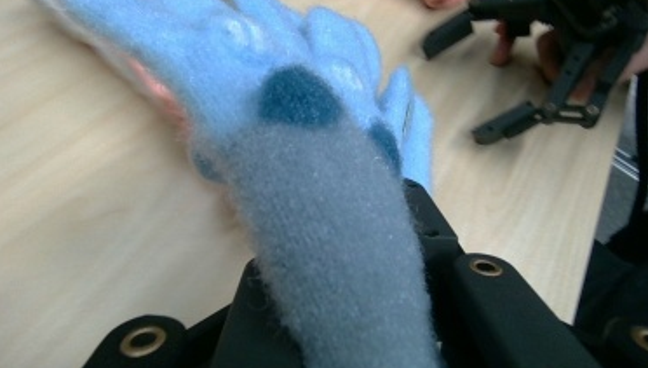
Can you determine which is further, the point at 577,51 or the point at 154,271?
the point at 577,51

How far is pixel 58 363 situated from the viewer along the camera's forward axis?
0.157 m

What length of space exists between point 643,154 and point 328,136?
0.432 m

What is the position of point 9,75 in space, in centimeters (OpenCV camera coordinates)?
(-18.1, -6.2, 21.4)

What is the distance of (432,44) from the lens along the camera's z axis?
290 mm

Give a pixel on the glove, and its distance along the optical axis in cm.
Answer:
(303, 138), 7.5 cm

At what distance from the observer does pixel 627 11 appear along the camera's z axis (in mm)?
228

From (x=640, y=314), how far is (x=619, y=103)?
0.178 m

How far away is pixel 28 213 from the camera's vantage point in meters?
0.182

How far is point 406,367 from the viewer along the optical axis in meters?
0.061

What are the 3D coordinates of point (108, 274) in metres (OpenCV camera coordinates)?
(-0.102, 0.043, 0.177)

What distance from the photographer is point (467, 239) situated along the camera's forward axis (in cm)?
23.0

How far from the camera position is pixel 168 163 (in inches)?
8.28

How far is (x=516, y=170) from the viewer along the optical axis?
26.6 centimetres

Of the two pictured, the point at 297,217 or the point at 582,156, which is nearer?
the point at 297,217

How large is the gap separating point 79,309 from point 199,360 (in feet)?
0.440

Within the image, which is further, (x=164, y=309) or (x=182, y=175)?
(x=182, y=175)

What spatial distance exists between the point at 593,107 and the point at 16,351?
33.4cm
